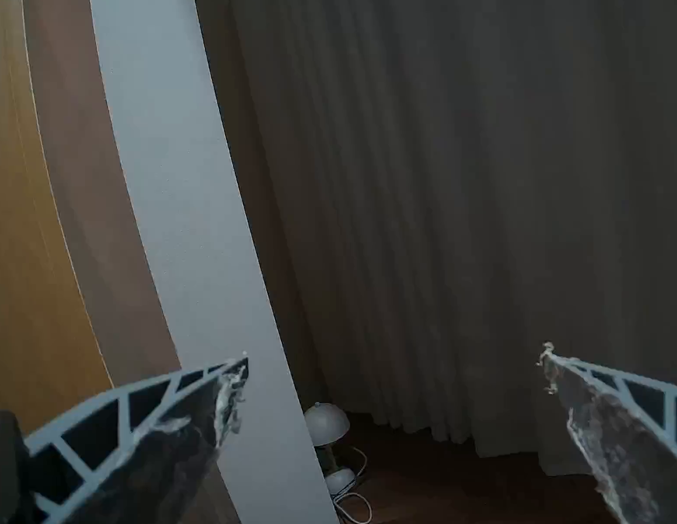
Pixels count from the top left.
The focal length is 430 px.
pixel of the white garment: not in frame
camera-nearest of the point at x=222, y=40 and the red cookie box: no red cookie box in this image
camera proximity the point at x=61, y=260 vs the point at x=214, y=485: the point at x=214, y=485
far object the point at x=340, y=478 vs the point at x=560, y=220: the point at x=340, y=478
